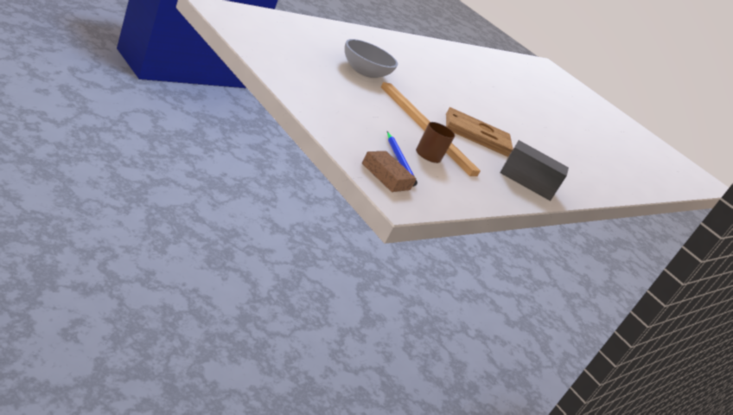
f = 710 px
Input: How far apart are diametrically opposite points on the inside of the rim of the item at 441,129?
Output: 4.2 cm.
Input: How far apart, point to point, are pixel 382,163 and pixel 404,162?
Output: 6.6 cm.
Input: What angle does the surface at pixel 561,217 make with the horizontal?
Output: 90°.
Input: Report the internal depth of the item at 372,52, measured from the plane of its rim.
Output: 3.4 cm.
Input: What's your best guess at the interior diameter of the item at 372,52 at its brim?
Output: 9.3 cm.
